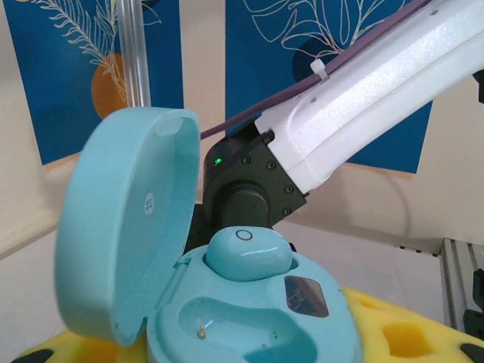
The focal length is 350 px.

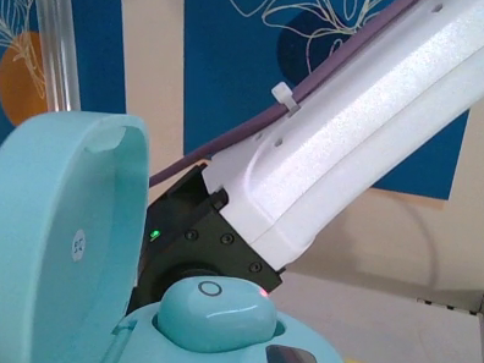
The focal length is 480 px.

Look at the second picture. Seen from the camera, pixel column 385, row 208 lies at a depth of 72 centimetres.
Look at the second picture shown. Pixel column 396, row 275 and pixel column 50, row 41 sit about 68 centimetres from each other.
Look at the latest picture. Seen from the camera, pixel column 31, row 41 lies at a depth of 79 centimetres.
